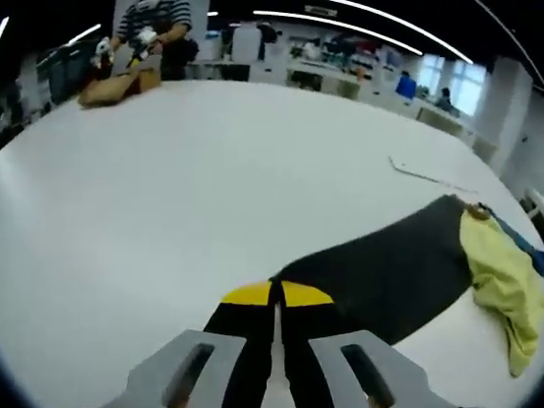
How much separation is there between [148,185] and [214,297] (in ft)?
0.606

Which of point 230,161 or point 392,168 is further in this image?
point 392,168

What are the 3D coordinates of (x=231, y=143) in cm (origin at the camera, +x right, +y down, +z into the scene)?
(-7.2, -10.8, 35.6)

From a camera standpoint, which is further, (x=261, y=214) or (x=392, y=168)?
(x=392, y=168)

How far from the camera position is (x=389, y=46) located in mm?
3660

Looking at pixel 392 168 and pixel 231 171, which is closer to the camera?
pixel 231 171

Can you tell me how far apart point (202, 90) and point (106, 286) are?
75.2 cm

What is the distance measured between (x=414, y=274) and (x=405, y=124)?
732 mm

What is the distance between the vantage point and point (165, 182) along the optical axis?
258 mm

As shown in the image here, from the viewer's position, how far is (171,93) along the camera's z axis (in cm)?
65.1

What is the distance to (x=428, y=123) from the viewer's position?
2482 millimetres

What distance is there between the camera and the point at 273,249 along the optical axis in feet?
0.652

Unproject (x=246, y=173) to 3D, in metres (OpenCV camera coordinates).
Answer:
(-0.036, -0.043, 0.290)

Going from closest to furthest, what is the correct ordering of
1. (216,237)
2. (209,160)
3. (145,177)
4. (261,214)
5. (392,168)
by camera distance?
(216,237) < (261,214) < (145,177) < (209,160) < (392,168)

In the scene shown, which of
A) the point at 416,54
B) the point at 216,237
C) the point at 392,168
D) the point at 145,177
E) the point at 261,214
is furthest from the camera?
the point at 416,54

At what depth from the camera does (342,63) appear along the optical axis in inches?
171.06

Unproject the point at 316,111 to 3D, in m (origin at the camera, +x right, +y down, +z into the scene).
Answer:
(0.131, -0.273, 0.567)

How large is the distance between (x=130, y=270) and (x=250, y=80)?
2181 millimetres

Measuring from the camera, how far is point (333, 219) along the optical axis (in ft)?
0.777

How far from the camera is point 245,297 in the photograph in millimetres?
94

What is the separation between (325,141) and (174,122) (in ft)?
1.115

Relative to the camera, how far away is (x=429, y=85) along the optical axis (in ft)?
11.183

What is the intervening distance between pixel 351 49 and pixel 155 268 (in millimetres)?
6136
